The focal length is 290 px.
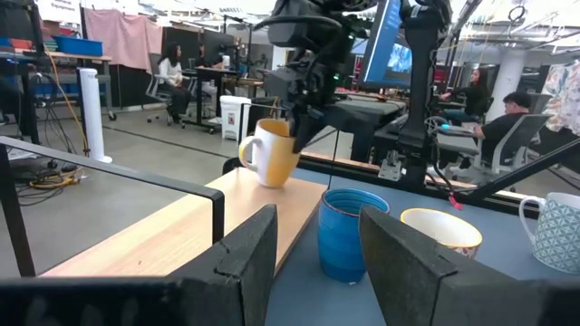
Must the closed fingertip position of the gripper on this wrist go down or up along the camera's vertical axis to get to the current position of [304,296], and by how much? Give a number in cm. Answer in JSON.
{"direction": "down", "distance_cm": 13.1}

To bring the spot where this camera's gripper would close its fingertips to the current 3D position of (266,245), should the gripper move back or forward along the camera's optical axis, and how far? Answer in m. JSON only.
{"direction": "back", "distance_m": 0.028}

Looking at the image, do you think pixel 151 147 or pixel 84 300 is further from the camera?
pixel 151 147

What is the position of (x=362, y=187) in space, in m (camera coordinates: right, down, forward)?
(0.166, 0.052, 0.703)

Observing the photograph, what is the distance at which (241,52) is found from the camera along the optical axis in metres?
4.371

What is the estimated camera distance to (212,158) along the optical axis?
10.270 ft

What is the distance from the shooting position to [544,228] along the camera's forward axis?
1.518ft

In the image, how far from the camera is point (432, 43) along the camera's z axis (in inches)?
22.50

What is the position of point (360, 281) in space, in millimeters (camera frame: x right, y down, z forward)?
(87, 149, 377)

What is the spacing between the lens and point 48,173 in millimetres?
2274

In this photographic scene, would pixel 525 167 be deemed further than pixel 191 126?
No

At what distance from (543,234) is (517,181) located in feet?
0.732

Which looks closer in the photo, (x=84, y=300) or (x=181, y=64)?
(x=84, y=300)

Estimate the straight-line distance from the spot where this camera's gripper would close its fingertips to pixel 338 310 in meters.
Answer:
0.256

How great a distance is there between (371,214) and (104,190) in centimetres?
260.7

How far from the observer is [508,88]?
3811 mm

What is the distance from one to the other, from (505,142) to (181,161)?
9.801 ft

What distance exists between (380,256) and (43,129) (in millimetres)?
4144

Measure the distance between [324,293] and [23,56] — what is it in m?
3.035

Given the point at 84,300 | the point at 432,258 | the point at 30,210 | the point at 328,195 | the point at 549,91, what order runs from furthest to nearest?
the point at 549,91, the point at 30,210, the point at 328,195, the point at 432,258, the point at 84,300

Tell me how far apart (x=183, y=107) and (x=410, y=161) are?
12.726ft

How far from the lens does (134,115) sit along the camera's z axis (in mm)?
4761

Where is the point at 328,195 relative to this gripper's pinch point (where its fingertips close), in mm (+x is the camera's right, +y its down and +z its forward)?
(37, 19, 278)

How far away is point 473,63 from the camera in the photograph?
390.6 centimetres

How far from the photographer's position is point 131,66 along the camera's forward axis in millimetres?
3819

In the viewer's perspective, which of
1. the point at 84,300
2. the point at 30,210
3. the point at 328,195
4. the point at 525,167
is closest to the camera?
the point at 84,300

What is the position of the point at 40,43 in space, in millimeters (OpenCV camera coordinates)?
(-2000, -976, 2303)
